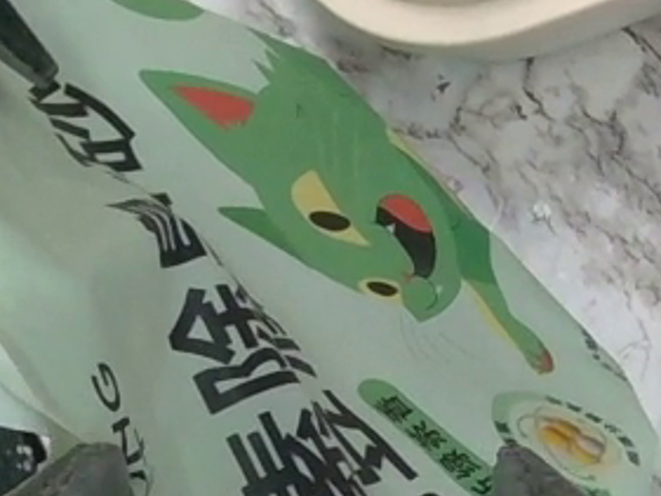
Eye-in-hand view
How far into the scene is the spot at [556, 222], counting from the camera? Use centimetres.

Depth: 36.5 centimetres.

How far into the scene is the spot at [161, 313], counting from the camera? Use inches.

Roughly 6.9 inches from the viewpoint.

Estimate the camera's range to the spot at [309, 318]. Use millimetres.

It's about 222 millimetres away.

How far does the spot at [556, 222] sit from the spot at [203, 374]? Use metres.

Approximately 0.217 metres.

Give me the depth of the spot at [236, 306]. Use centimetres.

Approximately 19.0 centimetres.

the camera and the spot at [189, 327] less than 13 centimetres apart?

no

